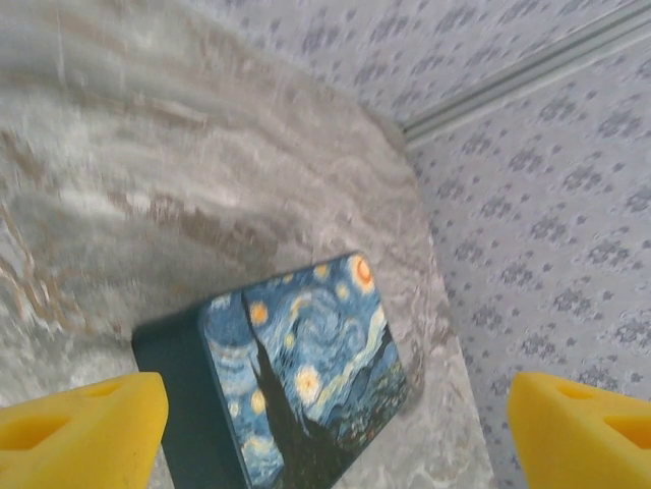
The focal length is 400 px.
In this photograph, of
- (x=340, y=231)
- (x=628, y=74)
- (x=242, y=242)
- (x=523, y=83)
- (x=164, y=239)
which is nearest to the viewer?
(x=164, y=239)

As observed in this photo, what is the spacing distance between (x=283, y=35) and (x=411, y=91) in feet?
0.86

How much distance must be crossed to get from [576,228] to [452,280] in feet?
0.69

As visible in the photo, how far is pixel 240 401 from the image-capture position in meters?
0.20

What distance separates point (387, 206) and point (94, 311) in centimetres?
41.1

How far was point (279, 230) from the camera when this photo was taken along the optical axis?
375mm

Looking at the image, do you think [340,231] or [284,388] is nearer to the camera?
[284,388]

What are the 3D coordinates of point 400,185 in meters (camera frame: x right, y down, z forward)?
(0.109, -0.092, 0.622)

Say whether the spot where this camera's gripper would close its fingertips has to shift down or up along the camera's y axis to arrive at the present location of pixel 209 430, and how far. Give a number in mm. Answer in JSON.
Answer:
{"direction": "down", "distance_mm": 60}

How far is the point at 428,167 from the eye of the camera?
0.74 m

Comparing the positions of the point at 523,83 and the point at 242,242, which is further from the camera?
the point at 523,83

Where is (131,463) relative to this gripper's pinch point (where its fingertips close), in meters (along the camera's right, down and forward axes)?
(-0.042, 0.009, -0.013)

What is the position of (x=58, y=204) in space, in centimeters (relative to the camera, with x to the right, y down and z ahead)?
(-15.9, -2.4, 23.1)

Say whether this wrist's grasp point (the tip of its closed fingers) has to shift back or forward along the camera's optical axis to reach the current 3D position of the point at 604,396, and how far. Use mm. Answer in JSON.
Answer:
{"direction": "back", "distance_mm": 18}

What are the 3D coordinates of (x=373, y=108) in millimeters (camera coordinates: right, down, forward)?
(72, -226, 661)

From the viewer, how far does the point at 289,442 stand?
0.22m

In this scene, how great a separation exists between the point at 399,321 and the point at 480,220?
0.29m

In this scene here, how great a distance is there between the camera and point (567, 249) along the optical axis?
1.995 ft

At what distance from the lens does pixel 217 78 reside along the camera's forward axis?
0.37m

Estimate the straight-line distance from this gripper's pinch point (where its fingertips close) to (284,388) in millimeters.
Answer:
145

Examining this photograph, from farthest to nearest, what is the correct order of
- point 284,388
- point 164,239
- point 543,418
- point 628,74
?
point 628,74
point 164,239
point 284,388
point 543,418

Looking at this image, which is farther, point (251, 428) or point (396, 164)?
point (396, 164)

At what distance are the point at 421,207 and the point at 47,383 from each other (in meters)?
0.57

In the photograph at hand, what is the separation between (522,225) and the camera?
2.122ft

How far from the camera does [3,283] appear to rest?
20.1 centimetres

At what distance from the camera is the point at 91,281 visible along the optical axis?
233 millimetres

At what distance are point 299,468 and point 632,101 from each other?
0.65 meters
